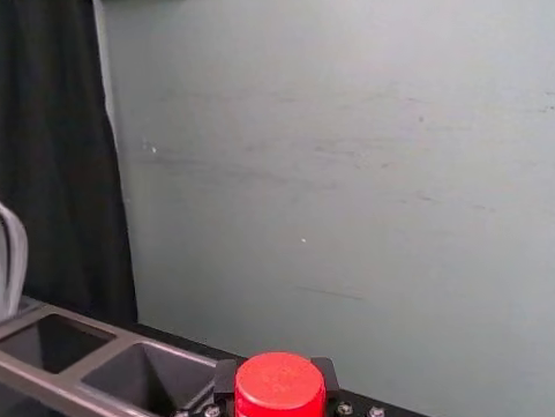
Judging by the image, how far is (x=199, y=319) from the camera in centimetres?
94.5

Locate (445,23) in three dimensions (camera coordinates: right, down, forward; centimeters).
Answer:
(22.2, -24.5, 61.6)

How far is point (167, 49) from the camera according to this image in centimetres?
81.2

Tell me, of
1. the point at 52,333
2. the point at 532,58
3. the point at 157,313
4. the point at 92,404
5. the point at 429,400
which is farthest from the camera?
the point at 157,313

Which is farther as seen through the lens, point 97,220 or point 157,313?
point 157,313

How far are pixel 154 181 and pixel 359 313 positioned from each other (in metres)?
0.47

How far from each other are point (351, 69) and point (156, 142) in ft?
1.33

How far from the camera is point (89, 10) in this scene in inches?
32.85

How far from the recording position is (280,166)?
77.4 cm

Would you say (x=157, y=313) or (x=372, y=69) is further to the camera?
(x=157, y=313)

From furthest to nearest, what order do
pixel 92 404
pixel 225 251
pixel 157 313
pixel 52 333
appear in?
pixel 157 313, pixel 225 251, pixel 52 333, pixel 92 404

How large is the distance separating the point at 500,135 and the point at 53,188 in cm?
78.3

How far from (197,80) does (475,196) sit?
49.2 cm

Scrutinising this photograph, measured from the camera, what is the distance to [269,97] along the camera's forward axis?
2.464 ft

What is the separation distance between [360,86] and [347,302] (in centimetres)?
35.4

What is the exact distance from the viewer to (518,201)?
2.078 ft

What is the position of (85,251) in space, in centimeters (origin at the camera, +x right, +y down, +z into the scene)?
(-40.5, 9.0, 93.1)

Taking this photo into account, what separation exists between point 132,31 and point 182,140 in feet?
0.74

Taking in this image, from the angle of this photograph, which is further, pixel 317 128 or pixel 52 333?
pixel 317 128

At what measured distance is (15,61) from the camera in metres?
0.78

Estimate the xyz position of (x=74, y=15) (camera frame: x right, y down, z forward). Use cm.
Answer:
(-38.0, -36.1, 81.8)

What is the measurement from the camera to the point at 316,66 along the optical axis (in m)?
0.70

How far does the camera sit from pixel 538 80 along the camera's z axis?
590 mm
